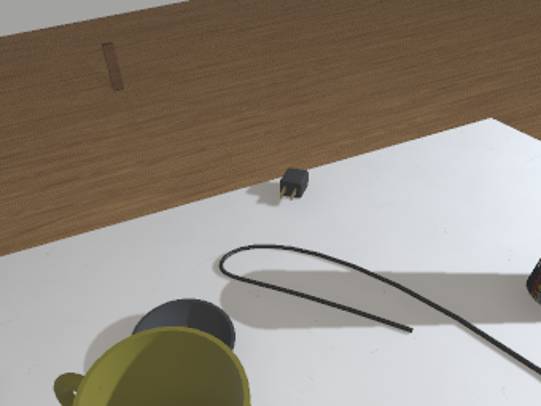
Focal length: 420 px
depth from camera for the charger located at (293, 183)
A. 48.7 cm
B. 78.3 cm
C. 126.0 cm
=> A.
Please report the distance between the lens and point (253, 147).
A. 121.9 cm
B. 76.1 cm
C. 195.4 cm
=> C.
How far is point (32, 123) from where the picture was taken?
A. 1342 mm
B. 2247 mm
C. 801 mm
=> B.
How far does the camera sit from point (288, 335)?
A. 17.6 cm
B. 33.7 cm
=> B.
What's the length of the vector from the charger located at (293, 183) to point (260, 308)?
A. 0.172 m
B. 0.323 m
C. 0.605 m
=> A.
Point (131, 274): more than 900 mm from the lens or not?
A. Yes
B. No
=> B.
